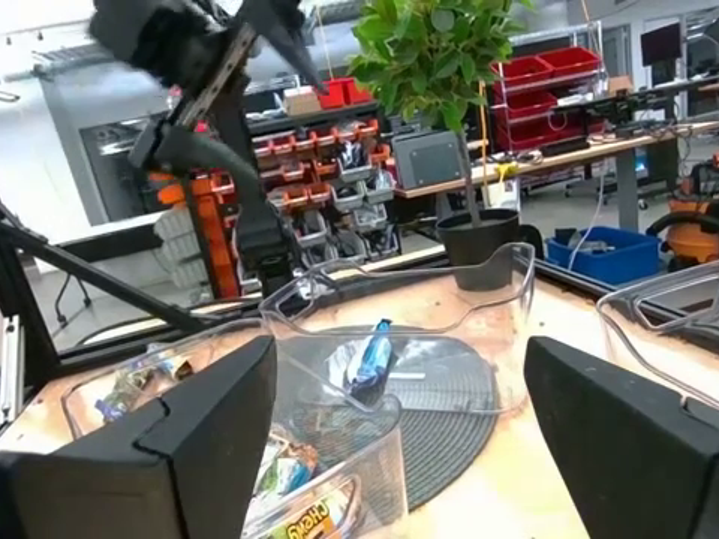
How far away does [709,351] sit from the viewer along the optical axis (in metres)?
0.442

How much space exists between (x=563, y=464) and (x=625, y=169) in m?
3.644

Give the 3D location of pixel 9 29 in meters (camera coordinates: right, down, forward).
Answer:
(-3.269, -2.247, 4.452)

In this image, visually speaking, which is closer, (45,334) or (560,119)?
(45,334)

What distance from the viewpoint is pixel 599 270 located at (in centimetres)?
273.0

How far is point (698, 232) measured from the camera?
8.475ft

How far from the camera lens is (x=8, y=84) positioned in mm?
4568

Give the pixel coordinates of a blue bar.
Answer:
[369,360]

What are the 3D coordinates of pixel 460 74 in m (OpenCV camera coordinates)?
(0.122, -0.236, 0.584)

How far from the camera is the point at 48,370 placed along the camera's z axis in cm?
70.6

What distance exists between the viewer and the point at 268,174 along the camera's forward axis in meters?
2.341

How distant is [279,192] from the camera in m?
2.376

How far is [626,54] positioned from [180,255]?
501.2cm

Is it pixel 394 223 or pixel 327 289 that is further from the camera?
pixel 394 223

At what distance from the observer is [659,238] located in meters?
2.771

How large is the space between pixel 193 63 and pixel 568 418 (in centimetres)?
36.1

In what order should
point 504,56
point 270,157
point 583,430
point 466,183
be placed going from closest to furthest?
point 583,430 < point 504,56 < point 466,183 < point 270,157

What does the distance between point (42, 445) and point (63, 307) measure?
5.277 metres
